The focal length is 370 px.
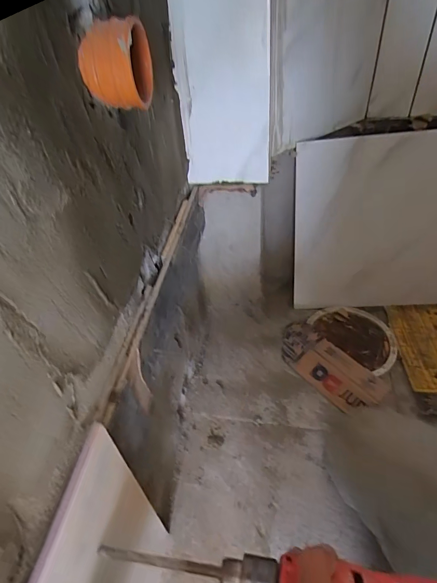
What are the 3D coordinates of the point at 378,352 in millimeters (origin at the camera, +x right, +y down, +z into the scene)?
(348, 132, 808)

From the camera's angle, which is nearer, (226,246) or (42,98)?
(42,98)

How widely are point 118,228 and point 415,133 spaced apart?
22.98 inches

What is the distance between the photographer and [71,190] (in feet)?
0.98

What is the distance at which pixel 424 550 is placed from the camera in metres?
0.42

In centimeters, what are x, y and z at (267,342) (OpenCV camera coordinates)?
(11.4, 11.8, 86.3)

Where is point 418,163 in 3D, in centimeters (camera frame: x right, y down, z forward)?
(38.1, -24.3, 70.9)

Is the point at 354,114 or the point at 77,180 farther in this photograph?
the point at 354,114

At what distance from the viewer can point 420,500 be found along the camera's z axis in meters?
0.45

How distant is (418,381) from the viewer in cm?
75.5

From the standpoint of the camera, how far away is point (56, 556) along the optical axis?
0.30 m

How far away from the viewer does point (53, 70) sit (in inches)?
10.62

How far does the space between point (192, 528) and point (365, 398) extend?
0.40 meters

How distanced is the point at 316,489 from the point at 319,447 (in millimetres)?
75

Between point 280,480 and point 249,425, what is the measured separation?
11.1 centimetres

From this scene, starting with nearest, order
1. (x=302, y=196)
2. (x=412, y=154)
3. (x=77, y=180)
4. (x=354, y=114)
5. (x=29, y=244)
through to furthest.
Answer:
(x=29, y=244)
(x=77, y=180)
(x=412, y=154)
(x=302, y=196)
(x=354, y=114)

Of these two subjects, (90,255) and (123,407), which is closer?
(90,255)

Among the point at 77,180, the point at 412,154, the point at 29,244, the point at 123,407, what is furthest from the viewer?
the point at 412,154

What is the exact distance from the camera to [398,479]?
48.3cm

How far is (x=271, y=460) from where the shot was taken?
670mm

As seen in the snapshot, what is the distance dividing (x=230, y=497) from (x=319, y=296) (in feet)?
1.70

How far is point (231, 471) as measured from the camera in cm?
66.2

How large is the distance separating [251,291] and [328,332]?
0.657 ft
